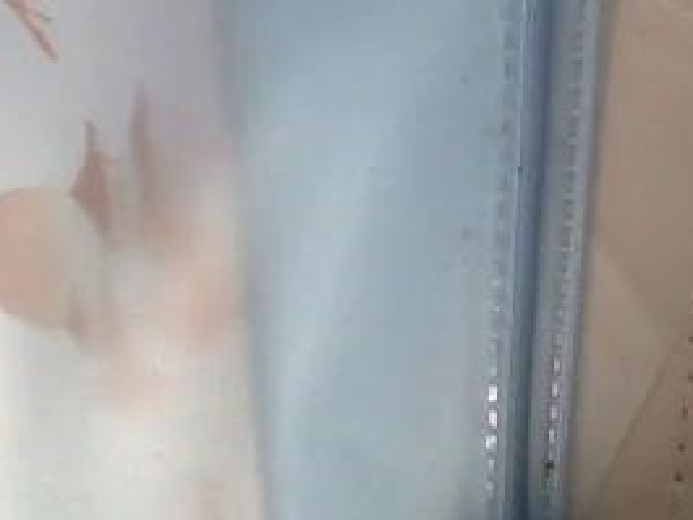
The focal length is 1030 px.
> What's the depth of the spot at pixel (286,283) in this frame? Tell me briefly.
The depth of the spot at pixel (286,283) is 0.090 m.
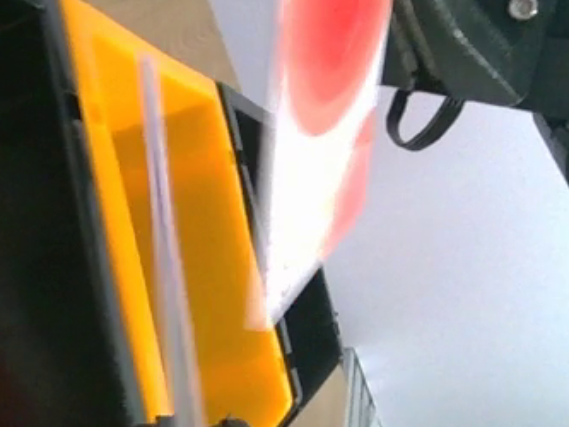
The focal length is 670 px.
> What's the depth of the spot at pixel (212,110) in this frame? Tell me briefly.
The depth of the spot at pixel (212,110) is 0.279 m.
